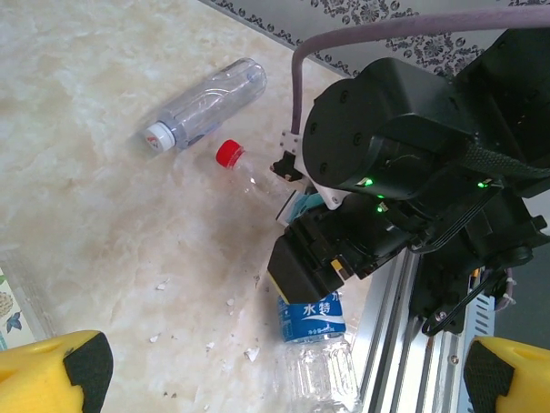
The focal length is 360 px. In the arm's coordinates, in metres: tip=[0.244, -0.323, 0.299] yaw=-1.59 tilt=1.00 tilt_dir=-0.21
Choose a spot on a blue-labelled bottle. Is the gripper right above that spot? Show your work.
Blue-labelled bottle: at (314, 350)
Where the gripper would land: (199, 403)
Gap right in the image ~ 0.099 m
Gap up in the image ~ 0.046 m
Image right, in the arm's axes = (cos(yaw), sin(yaw)) = (cos(-1.59), sin(-1.59)) = (-0.019, -1.000)
Image up, in the arm's axes = (-sin(yaw), cos(yaw)) = (1.000, -0.019)
Move = gap right * image right + gap up * image up = 0.099 * (-0.019, -1.000) + 0.046 * (1.000, -0.019) = (0.044, -0.100) m
Target = tip + move = (0.244, -0.323) + (0.044, -0.100) = (0.288, -0.423) m
Distance to move = sqrt(0.044**2 + (-0.100)**2) = 0.109 m
Lined up (within 0.02 m)? 0.109 >= 0.02, so no
